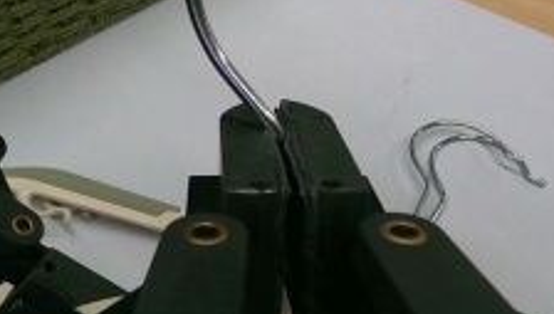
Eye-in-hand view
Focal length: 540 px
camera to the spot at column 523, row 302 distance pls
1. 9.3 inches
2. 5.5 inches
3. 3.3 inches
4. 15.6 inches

1

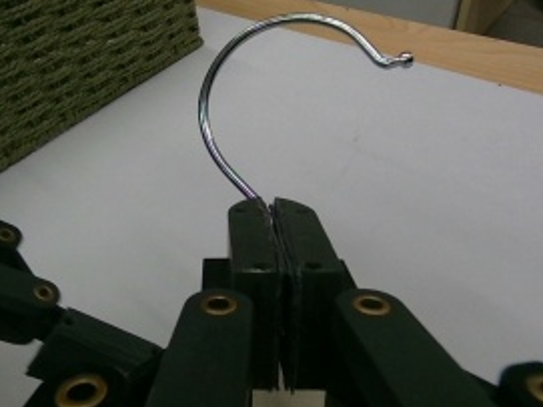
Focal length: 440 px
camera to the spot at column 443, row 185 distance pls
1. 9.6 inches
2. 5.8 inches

1

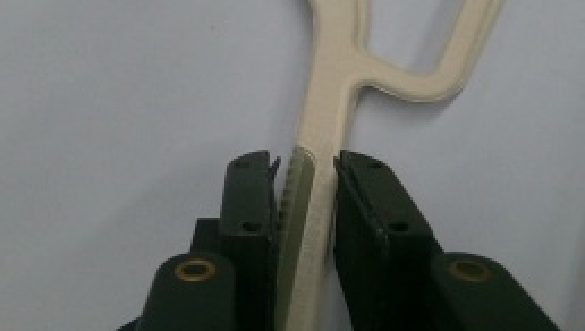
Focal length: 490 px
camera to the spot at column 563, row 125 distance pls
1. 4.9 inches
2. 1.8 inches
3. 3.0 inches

1

